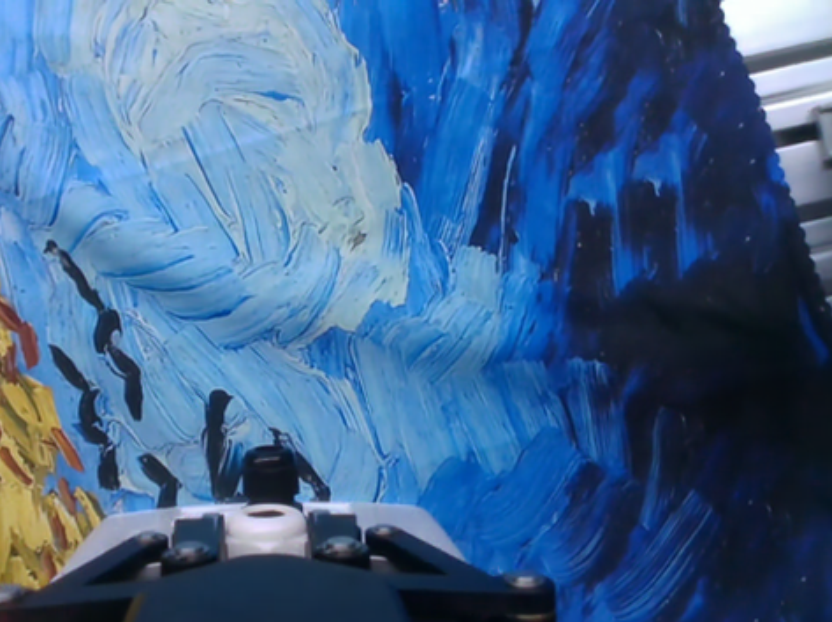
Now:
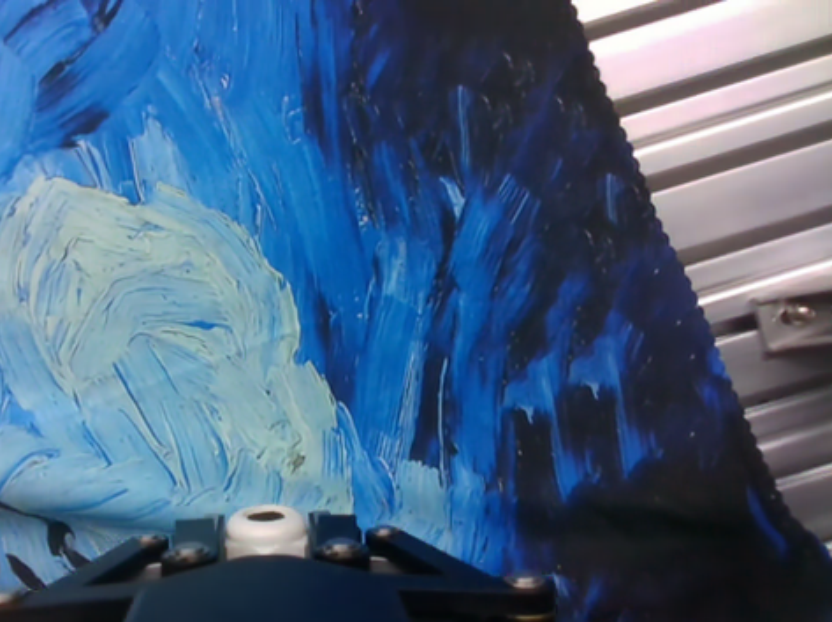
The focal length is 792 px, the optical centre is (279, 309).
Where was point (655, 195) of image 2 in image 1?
[724, 3]
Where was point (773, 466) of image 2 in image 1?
[824, 277]
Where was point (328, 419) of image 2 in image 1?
[392, 199]
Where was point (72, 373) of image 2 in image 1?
[141, 134]
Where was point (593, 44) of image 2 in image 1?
out of view
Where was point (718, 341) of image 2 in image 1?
[779, 148]
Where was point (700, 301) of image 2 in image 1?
[763, 106]
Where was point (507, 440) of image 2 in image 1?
[568, 231]
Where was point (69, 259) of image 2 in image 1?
[148, 19]
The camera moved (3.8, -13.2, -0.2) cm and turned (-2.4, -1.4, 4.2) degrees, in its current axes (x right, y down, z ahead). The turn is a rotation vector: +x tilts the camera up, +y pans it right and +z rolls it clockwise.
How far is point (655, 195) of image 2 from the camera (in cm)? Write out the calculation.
Same point in image 1: (724, 3)
Lens distortion: small
Corrected for the turn = (724, 3) rotated by (2.4, 1.4, -4.2) degrees = (733, -74)
Disparity in y = -74 - 195 = -269 px
Pixels from centre = -74 - 309 = -383 px
Depth = (focal length * move down - pixels from centre * move ahead) / disparity = (792 * (-13.2) - (-383) * (-0.2)) / (-269) = (-10454.4 - 76.6) / (-269) = -10531 / (-269) = 39.1 cm
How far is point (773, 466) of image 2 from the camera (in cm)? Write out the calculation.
Same point in image 1: (824, 277)
Lens distortion: small
Corrected for the turn = (824, 277) rotated by (2.4, 1.4, -4.2) degrees = (850, 201)
Disparity in y = 201 - 466 = -265 px
Pixels from centre = 201 - 309 = -108 px
Depth = (focal length * move down - pixels from centre * move ahead) / disparity = (792 * (-13.2) - (-108) * (-0.2)) / (-265) = (-10454.4 - 21.6) / (-265) = -10476 / (-265) = 39.5 cm
